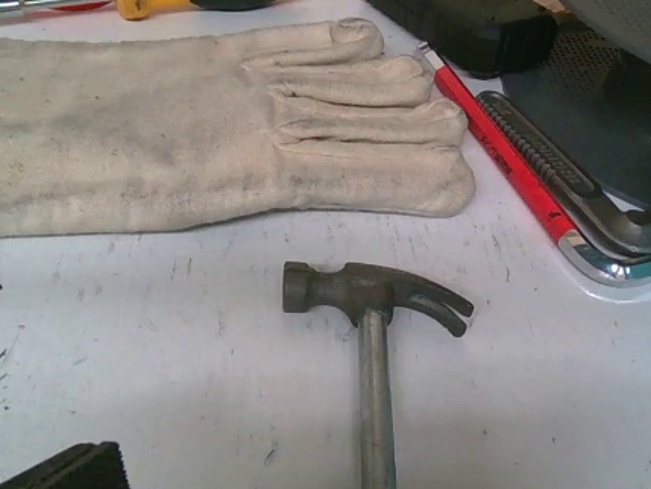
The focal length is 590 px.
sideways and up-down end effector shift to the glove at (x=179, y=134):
0.08 m to the left / 0.01 m up
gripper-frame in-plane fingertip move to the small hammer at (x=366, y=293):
0.01 m to the left / 0.03 m down
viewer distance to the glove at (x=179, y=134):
0.22 m
